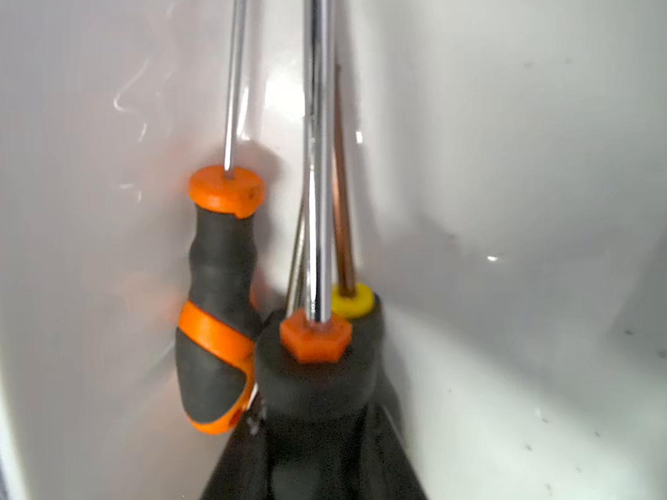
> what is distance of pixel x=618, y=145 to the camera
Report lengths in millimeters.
116
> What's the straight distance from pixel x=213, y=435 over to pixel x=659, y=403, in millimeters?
128
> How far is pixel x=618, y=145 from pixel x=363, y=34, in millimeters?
74
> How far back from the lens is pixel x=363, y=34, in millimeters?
104
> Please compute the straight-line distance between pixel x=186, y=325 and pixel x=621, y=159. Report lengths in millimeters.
121
